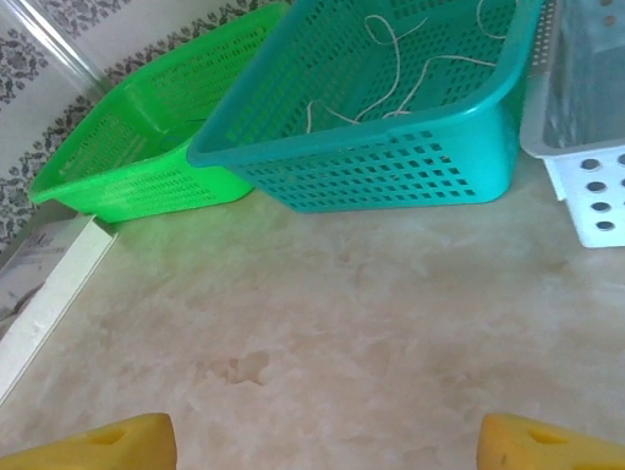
Which one is more in the foreground, the spot at (444, 157) or the spot at (208, 256)?
spot at (444, 157)

I need to know which is nearer the camera, the spot at (140, 34) or the spot at (247, 17).
spot at (247, 17)

Let me check the distance from the spot at (135, 252) to the spot at (444, 157). Report lengths in cm.
41.2

Depth to the spot at (135, 252), please. Report lengths in cm.
57.7

